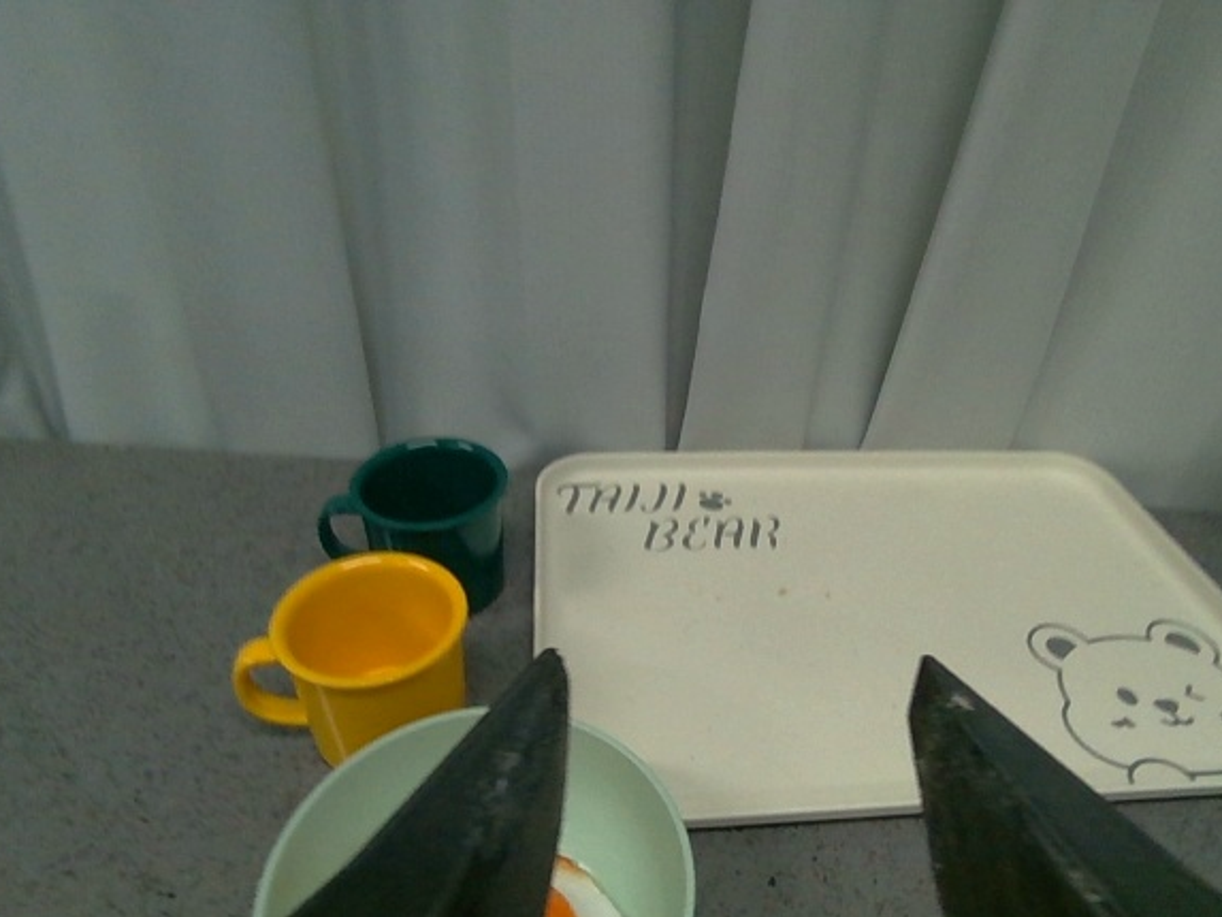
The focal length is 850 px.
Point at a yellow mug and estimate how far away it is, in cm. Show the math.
Pixel: (367, 642)
Edge pixels: (243, 705), (465, 602)
Apparent size = √((465 − 243)² + (705 − 602)²) = 245 px
Actual size ≈ 10.2 cm
Distance = focal length × actual size / apparent size = 850 × 10.2 / 245 = 35.4 cm
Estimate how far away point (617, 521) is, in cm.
50.9
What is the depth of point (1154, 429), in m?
0.545
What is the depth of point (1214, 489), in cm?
56.5
